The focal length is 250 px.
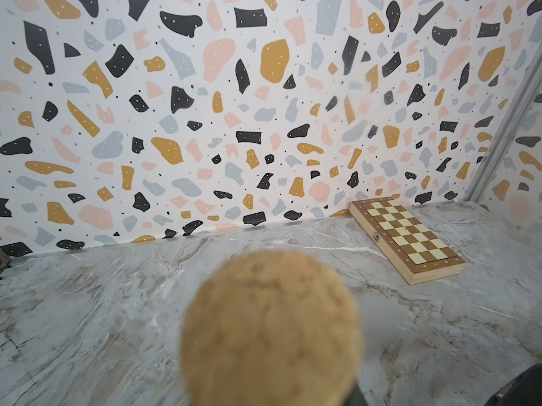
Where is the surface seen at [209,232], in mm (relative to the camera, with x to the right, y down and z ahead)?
(-145, 69, 589)

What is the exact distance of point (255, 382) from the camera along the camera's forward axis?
0.205 feet

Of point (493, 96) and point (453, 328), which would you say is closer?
point (453, 328)

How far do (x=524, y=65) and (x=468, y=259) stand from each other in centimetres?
45.3

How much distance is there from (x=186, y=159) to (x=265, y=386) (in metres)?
0.495

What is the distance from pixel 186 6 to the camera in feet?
1.296

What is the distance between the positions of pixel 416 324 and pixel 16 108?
0.722 m

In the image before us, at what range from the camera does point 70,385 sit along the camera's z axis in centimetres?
31.9

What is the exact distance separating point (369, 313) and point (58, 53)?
0.624 metres

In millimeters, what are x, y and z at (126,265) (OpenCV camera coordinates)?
(-281, 115, 487)

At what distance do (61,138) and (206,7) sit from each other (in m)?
0.321

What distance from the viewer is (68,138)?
44.3 centimetres

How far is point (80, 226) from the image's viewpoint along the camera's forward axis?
0.523m

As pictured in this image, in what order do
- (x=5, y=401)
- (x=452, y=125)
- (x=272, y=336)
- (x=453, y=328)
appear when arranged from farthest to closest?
(x=452, y=125)
(x=453, y=328)
(x=5, y=401)
(x=272, y=336)

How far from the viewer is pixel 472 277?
0.475m

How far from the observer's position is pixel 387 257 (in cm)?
51.5

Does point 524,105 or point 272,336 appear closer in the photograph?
point 272,336

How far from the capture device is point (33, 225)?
0.501 metres

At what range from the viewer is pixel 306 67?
474 mm

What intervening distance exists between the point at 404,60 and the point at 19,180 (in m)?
0.762

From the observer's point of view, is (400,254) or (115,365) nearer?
(115,365)

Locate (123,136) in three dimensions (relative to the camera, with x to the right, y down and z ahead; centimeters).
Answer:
(-26.8, -11.3, 46.3)

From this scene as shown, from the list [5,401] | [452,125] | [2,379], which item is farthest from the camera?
[452,125]
